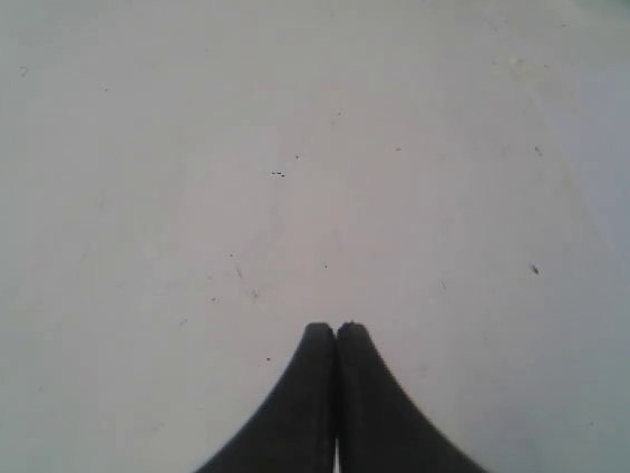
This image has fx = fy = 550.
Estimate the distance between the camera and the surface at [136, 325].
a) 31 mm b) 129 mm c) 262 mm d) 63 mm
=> c) 262 mm
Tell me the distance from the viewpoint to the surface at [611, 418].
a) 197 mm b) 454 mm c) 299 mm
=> a) 197 mm
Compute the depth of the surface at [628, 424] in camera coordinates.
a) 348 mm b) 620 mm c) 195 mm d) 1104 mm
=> c) 195 mm
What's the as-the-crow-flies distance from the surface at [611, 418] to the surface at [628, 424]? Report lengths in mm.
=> 5 mm
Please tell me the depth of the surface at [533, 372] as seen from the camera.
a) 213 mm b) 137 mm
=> a) 213 mm
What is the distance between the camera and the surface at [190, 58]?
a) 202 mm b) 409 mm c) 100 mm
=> b) 409 mm
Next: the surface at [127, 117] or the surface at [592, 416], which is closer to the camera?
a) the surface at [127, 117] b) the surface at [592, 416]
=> b) the surface at [592, 416]
